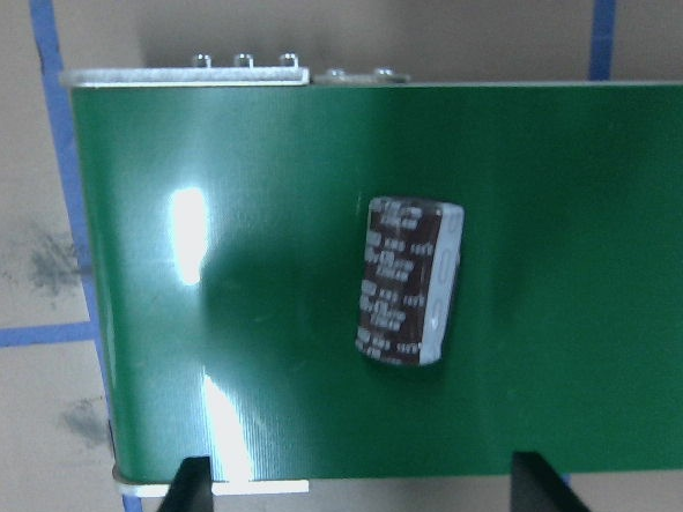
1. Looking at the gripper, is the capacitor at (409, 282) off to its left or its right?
Right
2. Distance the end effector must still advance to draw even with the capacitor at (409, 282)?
31mm
